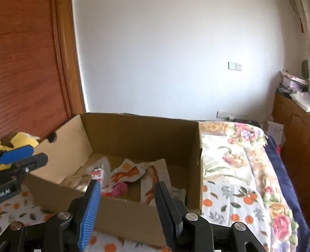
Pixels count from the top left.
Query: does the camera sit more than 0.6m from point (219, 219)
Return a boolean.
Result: False
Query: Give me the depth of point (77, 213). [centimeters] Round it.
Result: 7
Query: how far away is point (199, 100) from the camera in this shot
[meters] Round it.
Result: 1.95
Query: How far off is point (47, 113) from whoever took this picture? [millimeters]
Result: 934
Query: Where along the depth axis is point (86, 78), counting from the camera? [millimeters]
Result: 2109
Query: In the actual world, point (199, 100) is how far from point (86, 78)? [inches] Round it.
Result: 60
